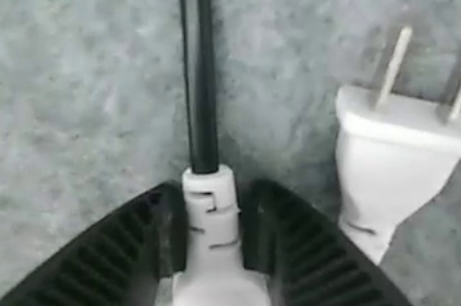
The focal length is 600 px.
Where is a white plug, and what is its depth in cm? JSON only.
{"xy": [400, 144], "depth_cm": 11.4}
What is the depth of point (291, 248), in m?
0.105
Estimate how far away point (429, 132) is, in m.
0.114
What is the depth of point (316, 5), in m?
0.107
